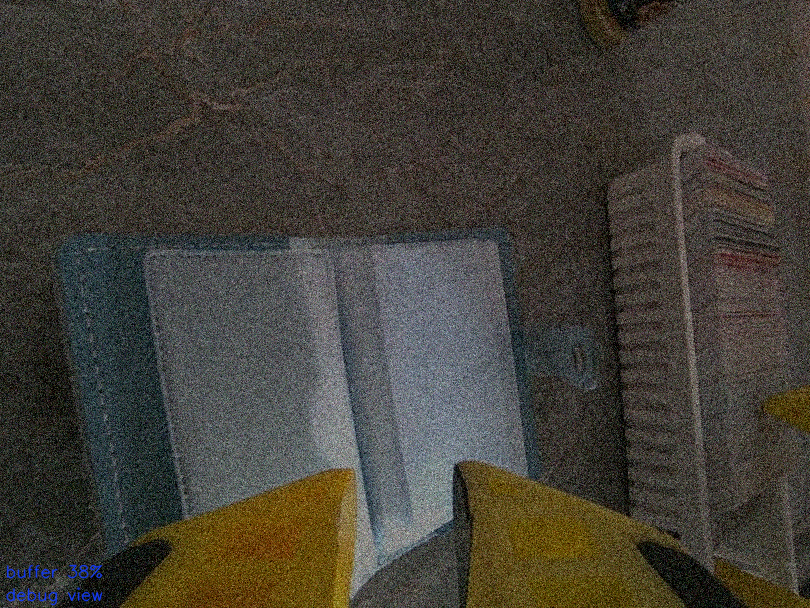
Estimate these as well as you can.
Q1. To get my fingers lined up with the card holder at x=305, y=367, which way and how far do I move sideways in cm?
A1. left: 2.8 centimeters

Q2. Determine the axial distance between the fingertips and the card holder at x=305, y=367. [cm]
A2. approximately 4.8 centimeters

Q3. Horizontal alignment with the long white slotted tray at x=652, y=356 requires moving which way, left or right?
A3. right

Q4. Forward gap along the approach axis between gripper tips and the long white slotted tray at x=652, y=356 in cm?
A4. approximately 13.4 centimeters

